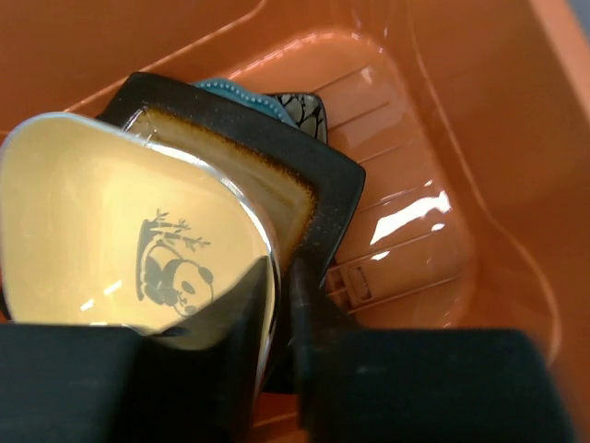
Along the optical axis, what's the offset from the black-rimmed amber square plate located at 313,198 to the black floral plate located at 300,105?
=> 1.3 inches
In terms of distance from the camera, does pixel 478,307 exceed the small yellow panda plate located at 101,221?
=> Yep
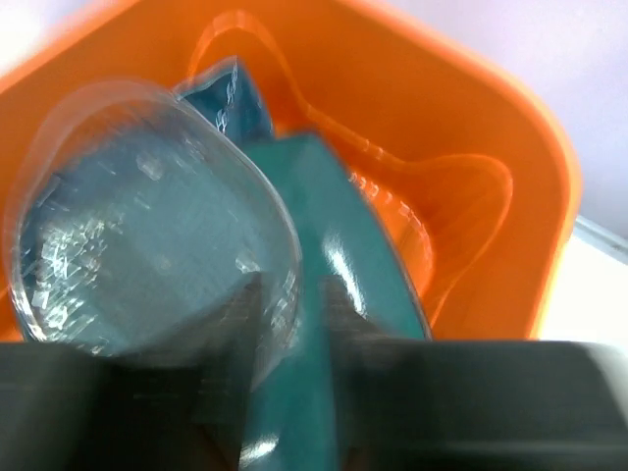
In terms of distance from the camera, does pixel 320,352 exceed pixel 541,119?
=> Nope
